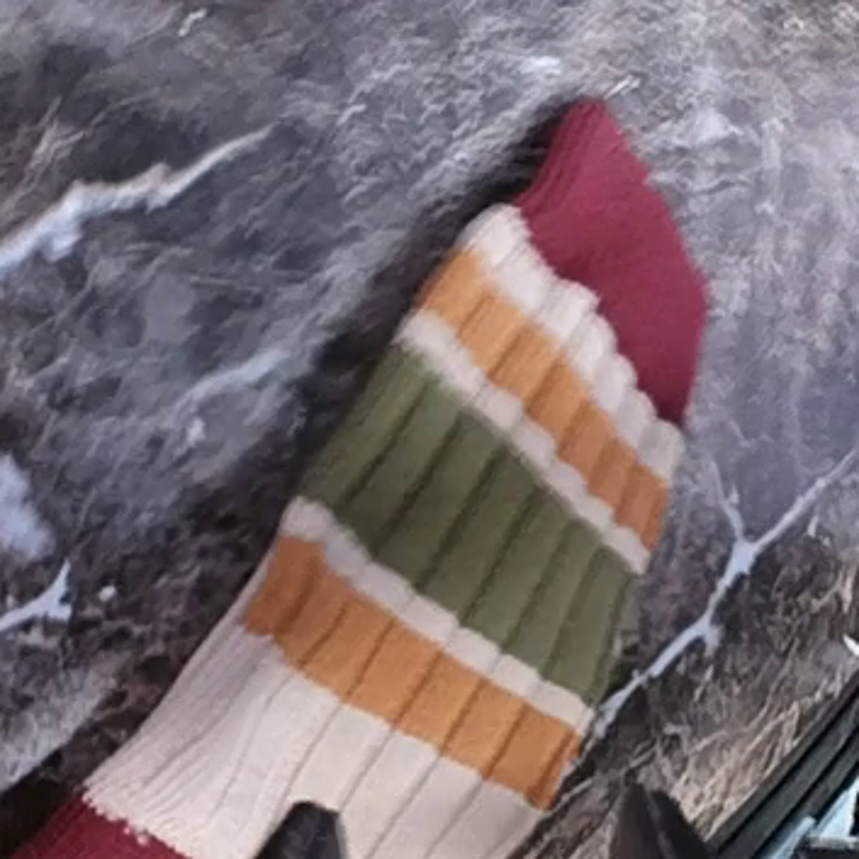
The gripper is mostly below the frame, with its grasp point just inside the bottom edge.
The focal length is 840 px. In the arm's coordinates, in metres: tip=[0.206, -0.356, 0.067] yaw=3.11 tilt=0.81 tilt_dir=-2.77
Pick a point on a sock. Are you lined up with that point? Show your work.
Sock: pixel (402, 672)
Where the gripper would land if lowered vertically: (259, 687)
Error right in the picture ≈ 0.027 m
Error up in the picture ≈ -0.005 m
Picture right, in the arm's axes = (cos(yaw), sin(yaw)) = (cos(3.11), sin(3.11)) = (-1.000, 0.032)
Picture up, in the arm's axes = (-sin(yaw), cos(yaw)) = (-0.032, -1.000)
Move = error right × picture right + error up × picture up = 0.027 × (-1.000, 0.032) + (-0.005) × (-0.032, -1.000) = (-0.027, 0.006) m
Target = tip + move = (0.206, -0.356) + (-0.027, 0.006) = (0.179, -0.350) m
Length of the move = √((-0.027)² + 0.006²) = 0.028 m
Lined up (within 0.02 m)? 0.028 ≥ 0.02, so no
